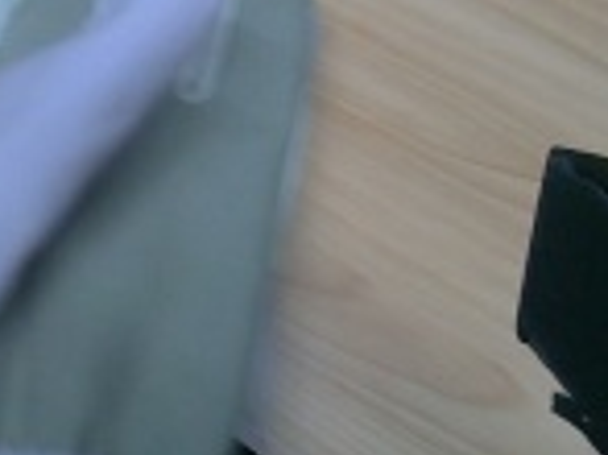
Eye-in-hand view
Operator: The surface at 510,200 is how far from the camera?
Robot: 25.2 cm.
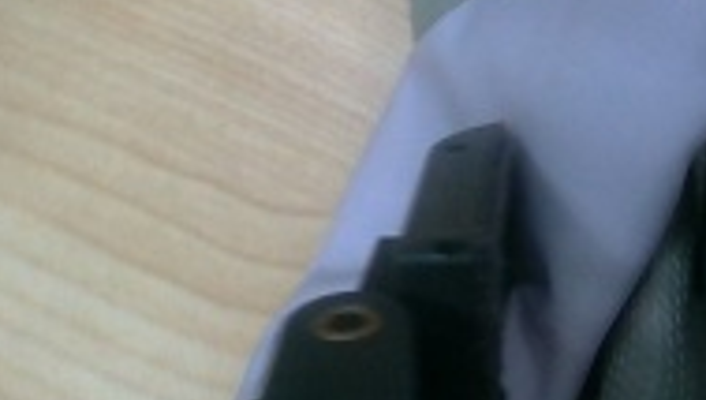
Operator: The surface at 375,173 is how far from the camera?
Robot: 11.9 cm.
